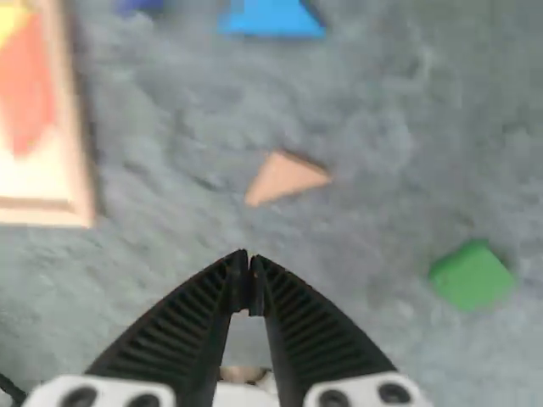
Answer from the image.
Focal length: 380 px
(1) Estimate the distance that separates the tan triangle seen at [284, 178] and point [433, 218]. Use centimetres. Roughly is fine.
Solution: 9cm
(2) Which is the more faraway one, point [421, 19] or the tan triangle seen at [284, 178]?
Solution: the tan triangle seen at [284, 178]
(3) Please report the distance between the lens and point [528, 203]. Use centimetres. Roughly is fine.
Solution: 20cm
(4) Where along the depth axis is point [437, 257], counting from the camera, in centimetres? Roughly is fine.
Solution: 22cm
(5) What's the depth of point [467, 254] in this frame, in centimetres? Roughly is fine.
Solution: 21cm
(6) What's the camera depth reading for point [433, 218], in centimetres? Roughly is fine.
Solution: 21cm
